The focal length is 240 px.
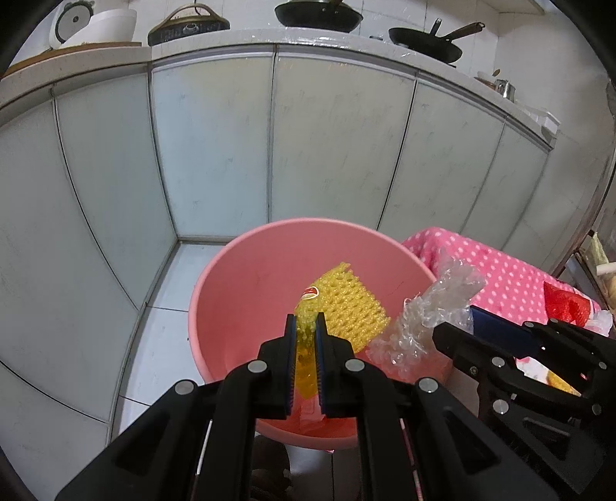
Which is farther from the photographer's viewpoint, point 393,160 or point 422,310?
point 393,160

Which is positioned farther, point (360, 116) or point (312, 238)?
point (360, 116)

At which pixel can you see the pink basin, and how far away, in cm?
[216,285], 20.0 cm

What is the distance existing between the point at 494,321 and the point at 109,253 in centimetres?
69.1

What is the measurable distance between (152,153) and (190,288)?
47.1 centimetres

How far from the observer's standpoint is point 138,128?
464 millimetres

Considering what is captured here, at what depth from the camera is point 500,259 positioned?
0.242m

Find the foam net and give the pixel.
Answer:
(354, 305)

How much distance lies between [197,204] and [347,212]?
52.8cm

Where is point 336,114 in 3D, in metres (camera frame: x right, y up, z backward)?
(0.085, 0.407, -0.564)

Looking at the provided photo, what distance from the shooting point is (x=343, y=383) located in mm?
73

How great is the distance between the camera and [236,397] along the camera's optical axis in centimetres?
6.1

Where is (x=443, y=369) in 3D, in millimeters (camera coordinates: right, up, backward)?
(100, -79, -138)

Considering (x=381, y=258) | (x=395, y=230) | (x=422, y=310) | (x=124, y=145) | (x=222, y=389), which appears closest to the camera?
(x=222, y=389)

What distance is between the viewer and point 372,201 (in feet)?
2.522

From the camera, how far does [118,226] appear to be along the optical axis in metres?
0.470

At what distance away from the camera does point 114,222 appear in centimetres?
45.3

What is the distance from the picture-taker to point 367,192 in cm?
74.4

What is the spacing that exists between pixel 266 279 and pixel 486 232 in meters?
1.061
